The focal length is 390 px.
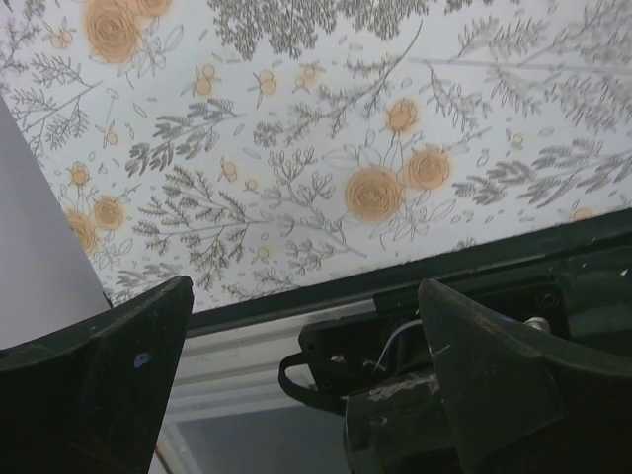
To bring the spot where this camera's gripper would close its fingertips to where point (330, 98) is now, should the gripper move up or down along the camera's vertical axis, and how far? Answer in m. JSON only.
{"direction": "up", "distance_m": 0.113}

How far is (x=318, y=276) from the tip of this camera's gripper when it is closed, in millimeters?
157

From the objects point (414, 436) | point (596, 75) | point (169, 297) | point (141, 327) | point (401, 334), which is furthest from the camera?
point (401, 334)

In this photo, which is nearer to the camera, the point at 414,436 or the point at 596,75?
the point at 414,436

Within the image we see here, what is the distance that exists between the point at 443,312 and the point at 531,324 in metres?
0.20

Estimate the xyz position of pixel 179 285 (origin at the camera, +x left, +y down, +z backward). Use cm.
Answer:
(4.5, 1.6, -13.6)

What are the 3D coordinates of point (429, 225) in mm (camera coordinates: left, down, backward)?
(-85, -11, -274)

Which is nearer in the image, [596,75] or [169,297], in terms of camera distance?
[169,297]

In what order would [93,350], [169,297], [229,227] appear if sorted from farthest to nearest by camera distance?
1. [229,227]
2. [169,297]
3. [93,350]

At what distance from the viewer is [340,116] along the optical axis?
10.27 inches

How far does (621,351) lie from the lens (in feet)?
0.90

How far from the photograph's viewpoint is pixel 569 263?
0.873ft

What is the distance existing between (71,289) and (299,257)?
0.764 ft

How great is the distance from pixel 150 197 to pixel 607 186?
32.5cm

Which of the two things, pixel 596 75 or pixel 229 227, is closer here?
pixel 596 75

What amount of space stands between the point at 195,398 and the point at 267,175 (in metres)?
0.24

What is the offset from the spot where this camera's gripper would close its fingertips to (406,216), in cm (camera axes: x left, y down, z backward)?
(-7.1, -3.5, -12.5)

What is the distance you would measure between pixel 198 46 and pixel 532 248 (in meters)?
0.27

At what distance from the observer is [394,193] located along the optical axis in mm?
271

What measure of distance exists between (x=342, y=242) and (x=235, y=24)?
16.7cm

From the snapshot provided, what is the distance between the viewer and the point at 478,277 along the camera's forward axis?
281 mm

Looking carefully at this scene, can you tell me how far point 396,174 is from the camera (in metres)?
0.27

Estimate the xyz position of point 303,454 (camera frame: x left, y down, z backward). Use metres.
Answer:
(0.005, 0.210, -0.378)

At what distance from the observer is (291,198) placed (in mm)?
288

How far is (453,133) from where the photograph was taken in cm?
25.0

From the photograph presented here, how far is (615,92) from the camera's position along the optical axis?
8.83 inches

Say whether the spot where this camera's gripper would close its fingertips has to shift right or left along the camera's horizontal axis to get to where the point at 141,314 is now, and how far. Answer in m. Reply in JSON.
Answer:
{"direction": "left", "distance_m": 0.044}
